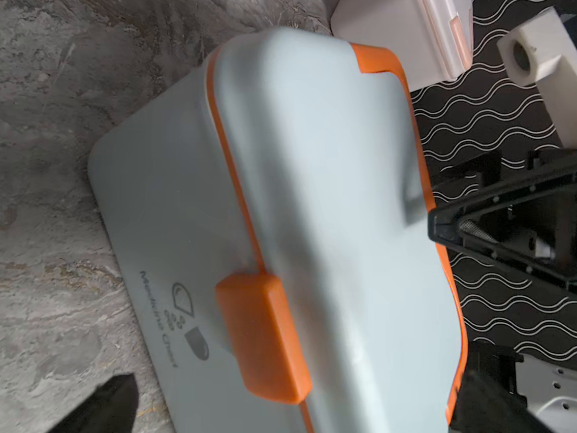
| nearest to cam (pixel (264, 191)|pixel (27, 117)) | pixel (264, 191) |
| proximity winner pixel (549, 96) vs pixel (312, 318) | pixel (312, 318) |
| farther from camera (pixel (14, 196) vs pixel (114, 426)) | pixel (14, 196) |
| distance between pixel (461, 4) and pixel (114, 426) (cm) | 56.9 |
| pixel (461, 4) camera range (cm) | 45.7 |
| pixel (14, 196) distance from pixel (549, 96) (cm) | 30.6 |
